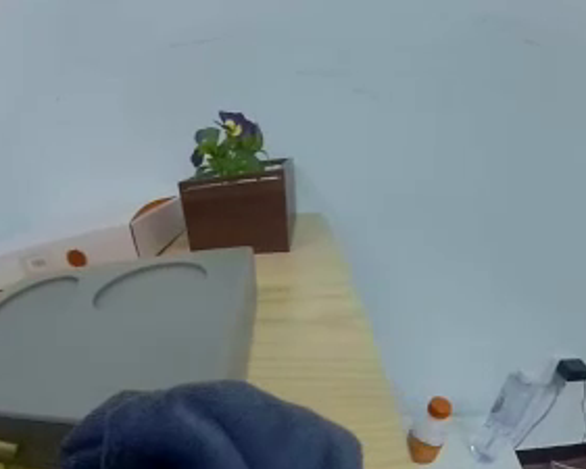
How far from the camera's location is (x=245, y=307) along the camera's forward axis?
7.10 inches

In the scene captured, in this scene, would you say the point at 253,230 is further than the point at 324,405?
Yes

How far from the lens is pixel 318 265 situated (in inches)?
13.67

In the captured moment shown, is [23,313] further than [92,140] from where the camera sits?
No

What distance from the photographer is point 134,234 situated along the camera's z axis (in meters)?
0.347

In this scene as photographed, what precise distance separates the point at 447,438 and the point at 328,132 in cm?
68.6

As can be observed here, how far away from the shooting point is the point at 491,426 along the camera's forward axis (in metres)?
0.545

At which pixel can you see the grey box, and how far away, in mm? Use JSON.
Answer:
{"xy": [86, 344], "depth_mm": 132}

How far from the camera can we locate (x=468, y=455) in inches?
22.41

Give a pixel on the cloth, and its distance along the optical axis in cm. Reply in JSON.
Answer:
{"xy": [207, 449], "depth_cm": 7.8}

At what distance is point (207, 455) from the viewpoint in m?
0.077

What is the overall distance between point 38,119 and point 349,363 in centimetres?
71.2

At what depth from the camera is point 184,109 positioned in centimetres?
53.9

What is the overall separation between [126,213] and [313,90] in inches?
13.92

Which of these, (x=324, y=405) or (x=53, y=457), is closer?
(x=53, y=457)

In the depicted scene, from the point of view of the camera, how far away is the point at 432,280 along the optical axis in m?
0.617

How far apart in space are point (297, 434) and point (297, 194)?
505 mm

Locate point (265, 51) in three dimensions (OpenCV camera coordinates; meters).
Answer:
(-0.033, -0.300, 0.519)

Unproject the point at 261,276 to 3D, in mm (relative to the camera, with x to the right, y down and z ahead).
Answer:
(-32, 42, 327)
